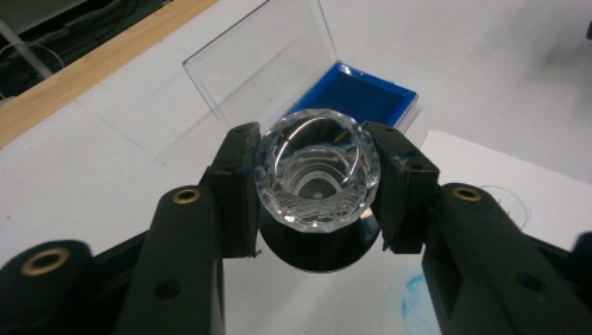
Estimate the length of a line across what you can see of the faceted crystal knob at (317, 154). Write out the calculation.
Physical size ≈ 4.1 cm
Endpoints: (317, 109), (317, 232)
Apparent size = 232 − 109 = 123 px
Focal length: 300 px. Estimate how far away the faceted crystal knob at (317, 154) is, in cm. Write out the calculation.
Distance from the camera = focal length × physical size / apparent size = 300 × 4.1 / 123 = 10.0 cm
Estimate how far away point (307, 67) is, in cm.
30.1
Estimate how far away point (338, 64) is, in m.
0.296
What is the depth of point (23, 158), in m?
0.283
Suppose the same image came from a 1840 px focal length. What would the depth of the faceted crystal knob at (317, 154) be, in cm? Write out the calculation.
Distance from the camera = focal length × physical size / apparent size = 1840 × 4.1 / 123 = 61.3 cm
